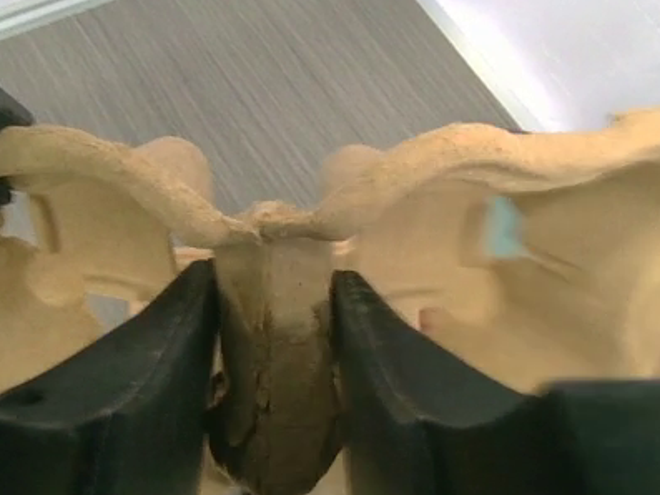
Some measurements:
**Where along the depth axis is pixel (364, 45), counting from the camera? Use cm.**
66.6 cm

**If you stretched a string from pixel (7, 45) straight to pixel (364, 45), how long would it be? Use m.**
0.347 m

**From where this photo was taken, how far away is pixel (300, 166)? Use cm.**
59.7 cm

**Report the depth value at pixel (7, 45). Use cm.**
56.5 cm

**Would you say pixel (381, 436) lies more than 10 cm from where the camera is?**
No

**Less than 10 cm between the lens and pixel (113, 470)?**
Yes

